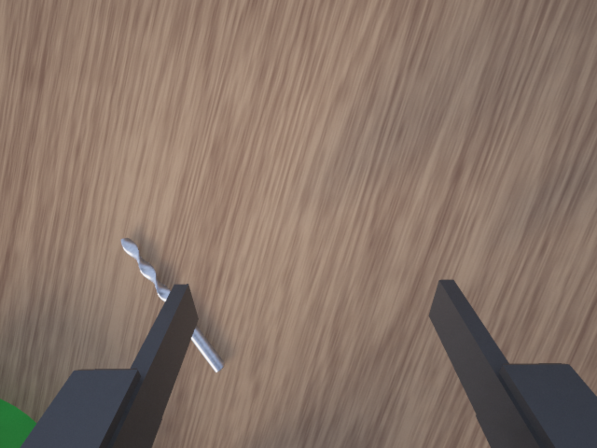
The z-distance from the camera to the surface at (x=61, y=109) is 0.138 m.
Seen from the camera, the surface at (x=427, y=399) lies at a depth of 0.124 m.
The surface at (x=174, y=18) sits 0.126 m from the camera.
